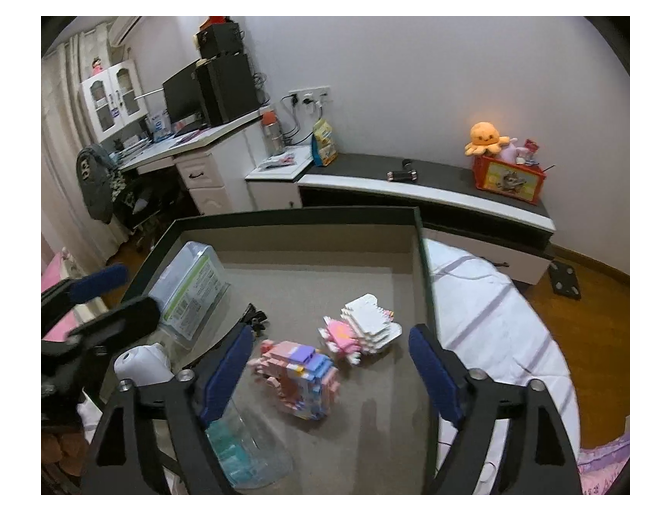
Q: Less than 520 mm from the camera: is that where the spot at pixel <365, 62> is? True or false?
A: false
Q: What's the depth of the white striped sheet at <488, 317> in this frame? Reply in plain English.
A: Close to 172 mm.
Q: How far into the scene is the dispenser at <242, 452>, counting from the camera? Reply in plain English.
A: Roughly 116 mm.
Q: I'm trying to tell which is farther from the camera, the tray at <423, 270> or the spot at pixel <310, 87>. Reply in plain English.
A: The spot at pixel <310, 87> is the more distant one.
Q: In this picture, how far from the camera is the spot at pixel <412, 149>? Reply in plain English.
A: 1074 mm, roughly.
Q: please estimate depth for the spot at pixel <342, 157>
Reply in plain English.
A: The spot at pixel <342, 157> sits about 1176 mm away.
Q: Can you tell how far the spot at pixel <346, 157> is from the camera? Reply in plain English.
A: 1179 mm from the camera.
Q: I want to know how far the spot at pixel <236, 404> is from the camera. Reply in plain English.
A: About 144 mm.
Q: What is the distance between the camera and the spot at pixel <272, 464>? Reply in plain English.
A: Its depth is about 110 mm.
